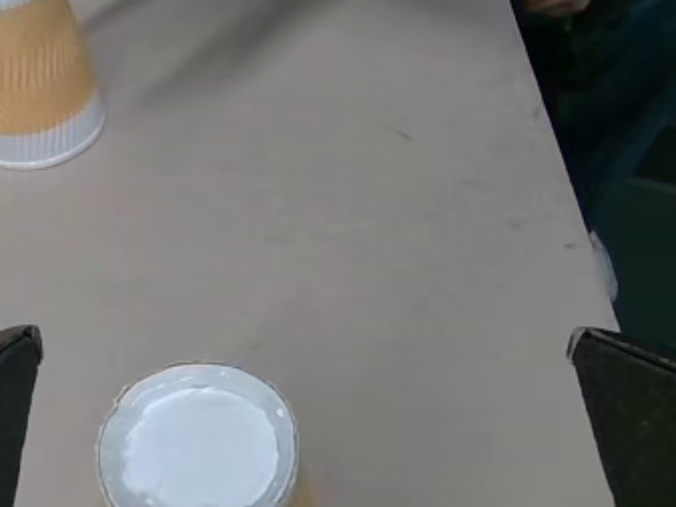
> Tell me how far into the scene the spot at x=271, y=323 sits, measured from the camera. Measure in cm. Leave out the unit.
32.1
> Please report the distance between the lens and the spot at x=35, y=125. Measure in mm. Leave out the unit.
370
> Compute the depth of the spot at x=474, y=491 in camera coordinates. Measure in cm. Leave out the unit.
27.6
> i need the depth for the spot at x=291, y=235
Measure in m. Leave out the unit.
0.356
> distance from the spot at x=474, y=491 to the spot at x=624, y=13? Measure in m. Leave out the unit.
0.768
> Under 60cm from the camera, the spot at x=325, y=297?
Yep
